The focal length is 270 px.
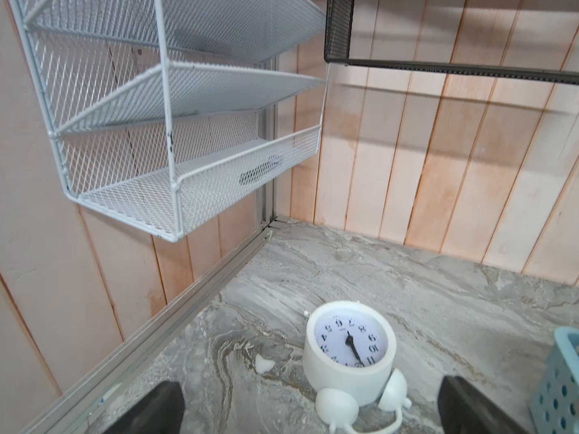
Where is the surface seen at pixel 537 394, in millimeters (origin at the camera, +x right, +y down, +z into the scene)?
(220, 147, 217)

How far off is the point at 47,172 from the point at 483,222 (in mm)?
569

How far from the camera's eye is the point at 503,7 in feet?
1.154

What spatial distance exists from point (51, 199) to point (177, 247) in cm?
16.8

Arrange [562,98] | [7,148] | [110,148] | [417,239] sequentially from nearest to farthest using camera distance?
[7,148] → [110,148] → [562,98] → [417,239]

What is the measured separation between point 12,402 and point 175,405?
28.6 centimetres

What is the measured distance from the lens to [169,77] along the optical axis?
17.6 centimetres

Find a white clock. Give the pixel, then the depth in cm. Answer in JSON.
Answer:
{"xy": [349, 354], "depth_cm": 24.6}

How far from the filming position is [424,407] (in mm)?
229

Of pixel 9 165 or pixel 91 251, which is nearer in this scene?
pixel 9 165

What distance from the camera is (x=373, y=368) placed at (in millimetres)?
220

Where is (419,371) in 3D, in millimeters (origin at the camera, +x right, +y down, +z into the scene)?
(132, 148, 260)

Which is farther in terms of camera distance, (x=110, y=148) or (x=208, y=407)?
(x=110, y=148)

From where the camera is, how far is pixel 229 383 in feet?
0.829

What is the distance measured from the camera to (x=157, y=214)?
24.9cm

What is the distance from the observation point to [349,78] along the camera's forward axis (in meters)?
0.468

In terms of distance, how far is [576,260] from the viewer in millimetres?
396

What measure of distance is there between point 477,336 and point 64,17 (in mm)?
471
